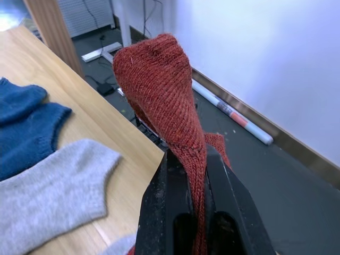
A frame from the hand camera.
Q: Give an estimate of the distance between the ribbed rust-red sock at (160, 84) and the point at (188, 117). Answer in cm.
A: ~1.7 cm
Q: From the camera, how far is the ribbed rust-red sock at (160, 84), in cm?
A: 8.2 cm from the camera.
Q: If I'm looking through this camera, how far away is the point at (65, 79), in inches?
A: I'd say 13.9 in.
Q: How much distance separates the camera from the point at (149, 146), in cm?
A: Maybe 27.6 cm.
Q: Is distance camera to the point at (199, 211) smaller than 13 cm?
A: Yes
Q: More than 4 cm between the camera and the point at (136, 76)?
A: Yes
